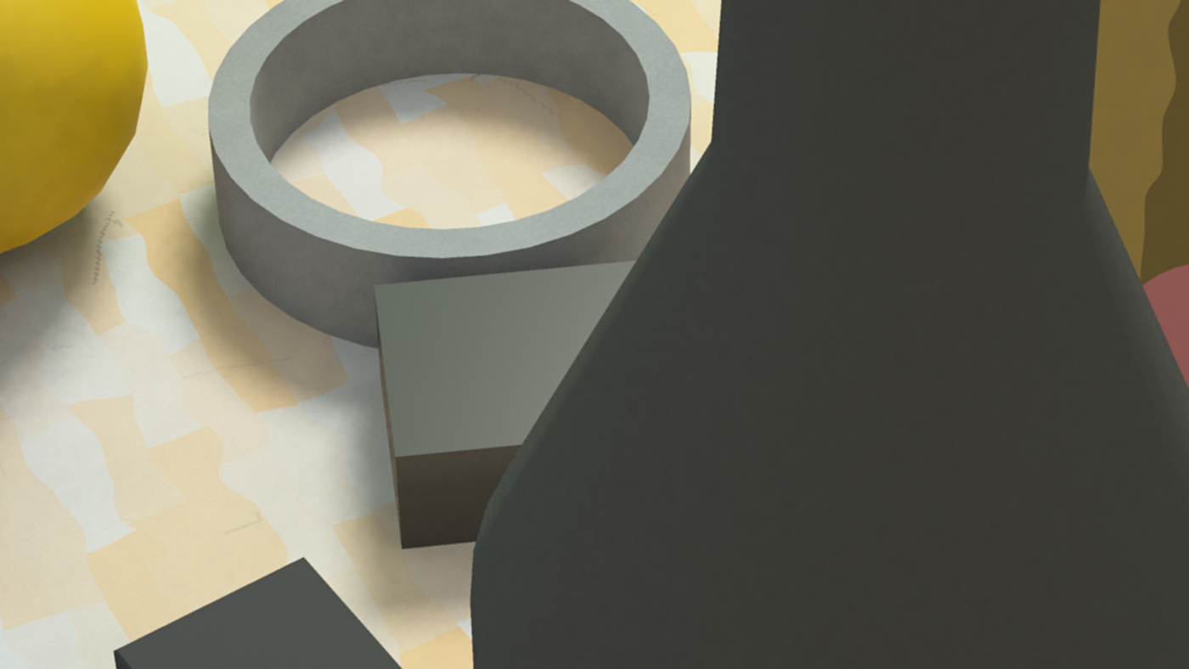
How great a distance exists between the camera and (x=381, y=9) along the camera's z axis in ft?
2.155

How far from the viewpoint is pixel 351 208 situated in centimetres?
64.1

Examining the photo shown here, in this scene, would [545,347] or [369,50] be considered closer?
[545,347]

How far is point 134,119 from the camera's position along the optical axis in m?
0.618

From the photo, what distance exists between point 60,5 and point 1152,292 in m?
0.227

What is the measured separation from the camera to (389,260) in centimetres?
59.6

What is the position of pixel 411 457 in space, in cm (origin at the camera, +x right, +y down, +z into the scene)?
(-3.1, 2.1, 55.9)

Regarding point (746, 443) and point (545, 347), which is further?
point (545, 347)

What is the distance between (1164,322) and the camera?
452mm

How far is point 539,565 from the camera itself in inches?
11.78

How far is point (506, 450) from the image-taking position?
1.841 feet

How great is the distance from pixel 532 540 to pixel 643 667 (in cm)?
1.9

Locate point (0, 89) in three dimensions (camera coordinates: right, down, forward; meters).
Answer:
(-0.105, -0.043, 0.586)

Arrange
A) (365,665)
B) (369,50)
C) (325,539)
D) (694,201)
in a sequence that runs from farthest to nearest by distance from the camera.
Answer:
(369,50), (325,539), (365,665), (694,201)

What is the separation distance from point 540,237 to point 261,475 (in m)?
0.066

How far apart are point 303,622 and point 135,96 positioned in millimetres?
145

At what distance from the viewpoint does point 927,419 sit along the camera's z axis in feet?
0.892

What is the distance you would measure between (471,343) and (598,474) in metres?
0.289

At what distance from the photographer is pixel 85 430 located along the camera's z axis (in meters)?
0.597

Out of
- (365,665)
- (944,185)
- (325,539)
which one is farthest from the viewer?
(325,539)

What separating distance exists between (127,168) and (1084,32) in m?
0.411

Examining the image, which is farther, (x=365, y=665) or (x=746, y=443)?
(x=365, y=665)

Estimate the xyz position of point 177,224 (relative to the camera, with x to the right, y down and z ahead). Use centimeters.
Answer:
(-8.0, -2.1, 63.8)
